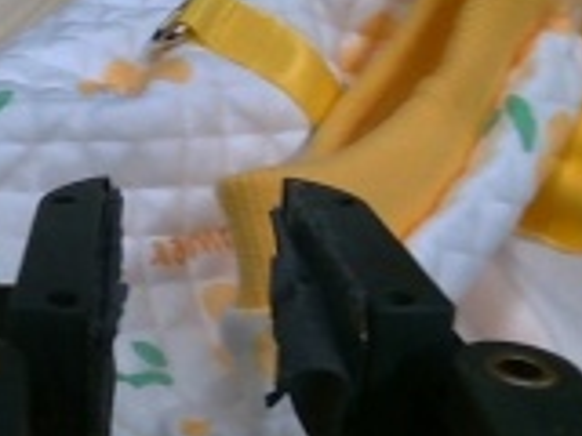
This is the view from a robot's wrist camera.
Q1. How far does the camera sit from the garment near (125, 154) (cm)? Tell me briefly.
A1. Roughly 15.8 centimeters from the viewpoint.

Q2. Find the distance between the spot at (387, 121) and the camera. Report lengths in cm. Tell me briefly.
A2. 16.6 centimeters or so.

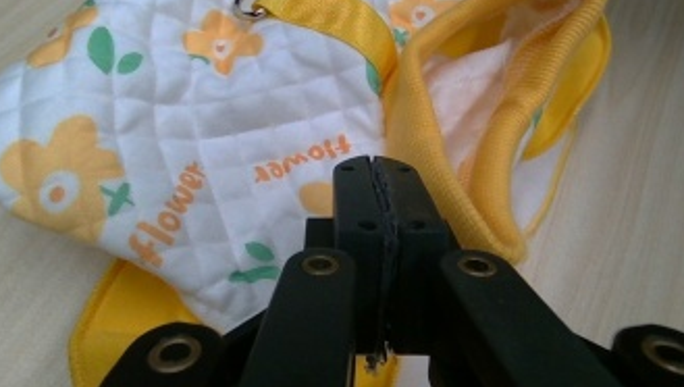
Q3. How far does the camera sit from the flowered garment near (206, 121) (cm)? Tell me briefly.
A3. Roughly 12.8 centimeters from the viewpoint.

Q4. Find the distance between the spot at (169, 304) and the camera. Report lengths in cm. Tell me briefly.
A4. 12.1 centimeters or so.

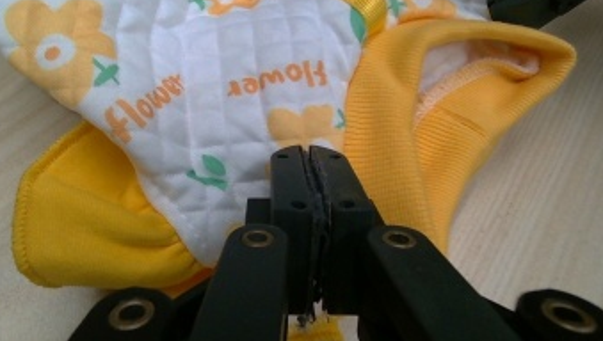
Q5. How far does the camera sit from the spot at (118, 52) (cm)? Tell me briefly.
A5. Roughly 8.7 centimeters from the viewpoint.

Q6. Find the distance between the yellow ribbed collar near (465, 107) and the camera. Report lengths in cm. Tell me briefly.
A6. 12.5 centimeters or so.

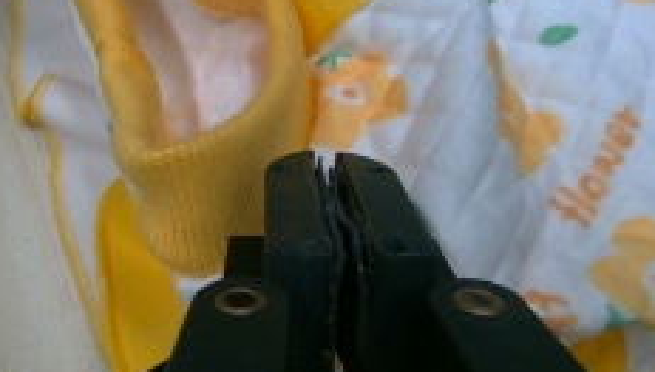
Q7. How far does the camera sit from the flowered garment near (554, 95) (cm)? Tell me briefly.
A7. Roughly 13.7 centimeters from the viewpoint.

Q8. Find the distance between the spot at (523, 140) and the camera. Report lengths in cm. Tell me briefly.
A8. 13.5 centimeters or so.

